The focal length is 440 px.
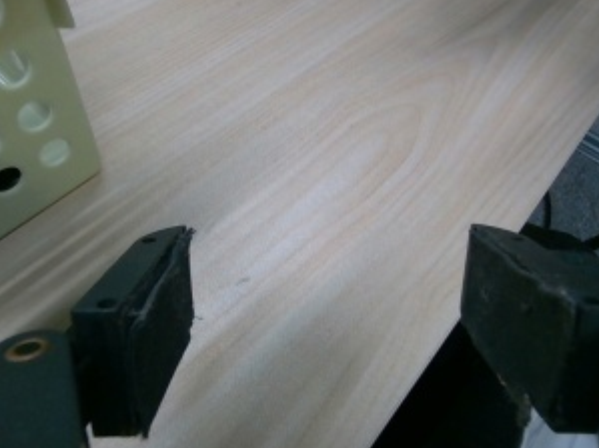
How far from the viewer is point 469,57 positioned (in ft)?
0.702

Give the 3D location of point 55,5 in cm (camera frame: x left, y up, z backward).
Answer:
(5.6, 5.1, -9.9)

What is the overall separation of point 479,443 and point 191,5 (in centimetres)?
23.9

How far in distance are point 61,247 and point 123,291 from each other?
0.086 meters

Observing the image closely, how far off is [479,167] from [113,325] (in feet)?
0.513

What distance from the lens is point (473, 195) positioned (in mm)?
167

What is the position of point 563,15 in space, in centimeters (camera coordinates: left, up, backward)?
(-15.0, 11.9, -24.5)

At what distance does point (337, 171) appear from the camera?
165 millimetres

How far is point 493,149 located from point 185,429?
156 millimetres

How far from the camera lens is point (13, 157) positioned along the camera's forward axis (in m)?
0.117

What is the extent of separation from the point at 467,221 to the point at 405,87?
72 millimetres

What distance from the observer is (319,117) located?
7.07 inches

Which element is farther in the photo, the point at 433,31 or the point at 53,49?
the point at 433,31

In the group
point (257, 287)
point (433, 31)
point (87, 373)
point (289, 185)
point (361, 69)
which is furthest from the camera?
point (433, 31)

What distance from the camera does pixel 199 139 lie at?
16.5 centimetres

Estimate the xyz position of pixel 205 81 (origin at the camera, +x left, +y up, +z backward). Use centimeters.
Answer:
(4.0, 6.0, -18.3)

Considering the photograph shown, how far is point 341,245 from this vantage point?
0.149 m

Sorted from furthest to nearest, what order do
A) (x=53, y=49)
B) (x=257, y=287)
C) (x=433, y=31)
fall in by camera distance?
(x=433, y=31) → (x=257, y=287) → (x=53, y=49)

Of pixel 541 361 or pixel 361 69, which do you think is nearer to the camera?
pixel 541 361

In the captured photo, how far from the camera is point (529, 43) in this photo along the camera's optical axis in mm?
226

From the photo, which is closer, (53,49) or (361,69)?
(53,49)

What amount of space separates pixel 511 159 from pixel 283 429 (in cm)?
13.9

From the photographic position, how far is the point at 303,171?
0.536 feet
